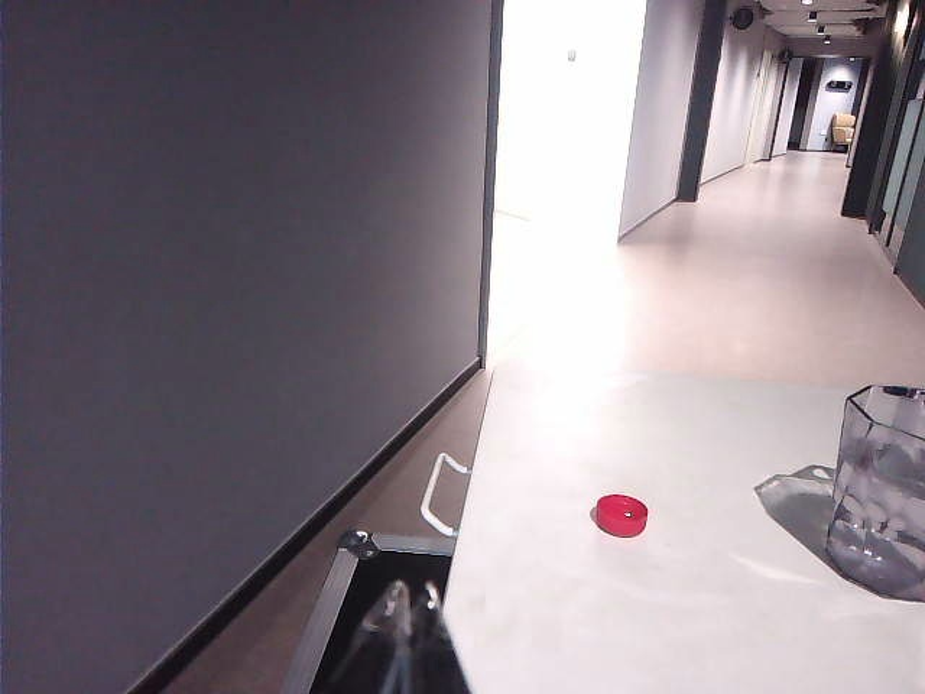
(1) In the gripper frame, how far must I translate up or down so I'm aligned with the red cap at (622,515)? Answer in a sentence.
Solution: In the tool frame, the vertical correction needed to align with the red cap at (622,515) is 9 in down.
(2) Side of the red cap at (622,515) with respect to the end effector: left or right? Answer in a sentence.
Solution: The side of the gripper that the red cap at (622,515) is on is the right.
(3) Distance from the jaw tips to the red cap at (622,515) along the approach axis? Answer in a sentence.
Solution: Only counting the approach direction, the red cap at (622,515) is forward of the fingertip plane by 10 in.
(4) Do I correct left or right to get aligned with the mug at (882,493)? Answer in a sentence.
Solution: The mug at (882,493) is positioned to the gripper's right.
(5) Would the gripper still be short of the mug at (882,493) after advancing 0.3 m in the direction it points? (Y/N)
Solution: N.
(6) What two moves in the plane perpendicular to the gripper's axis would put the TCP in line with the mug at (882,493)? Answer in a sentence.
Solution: Aligning the claw with the mug at (882,493) in the gripper's frame takes 9 in right and 7 in down.
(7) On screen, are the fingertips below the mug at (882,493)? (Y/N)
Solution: Y.
